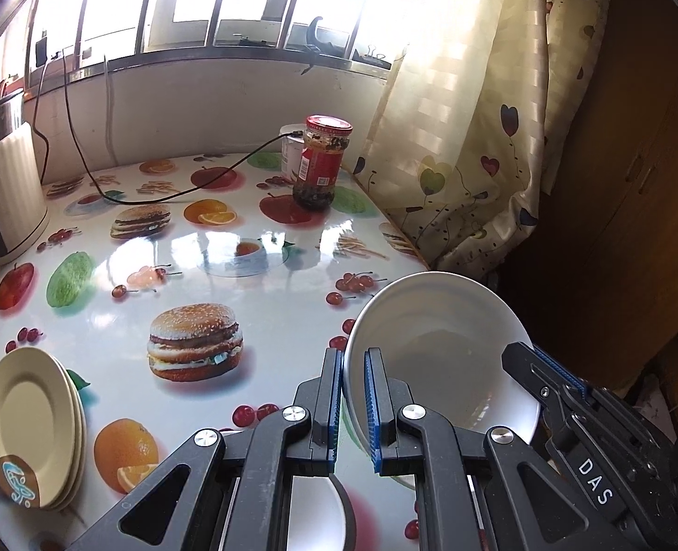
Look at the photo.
Of the spot at (174, 110) and the spot at (249, 286), which has the smaller depth? Reply in plain English.
Pretty sure it's the spot at (249, 286).
Estimate the real-world distance between the spot at (488, 326) and the spot at (174, 110). Measure in millimetres. Roughly is fine. Reply in plain English.
About 592 mm, straight-line.
The spot at (585, 185) and the spot at (500, 85): which one is nearer to the camera? Reply in plain English.
That would be the spot at (500, 85).
